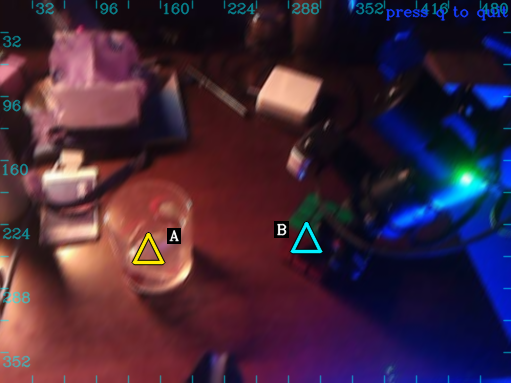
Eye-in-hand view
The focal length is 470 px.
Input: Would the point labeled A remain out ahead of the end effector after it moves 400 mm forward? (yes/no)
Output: No.
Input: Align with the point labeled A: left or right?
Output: left
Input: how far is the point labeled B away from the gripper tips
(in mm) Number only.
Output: 391
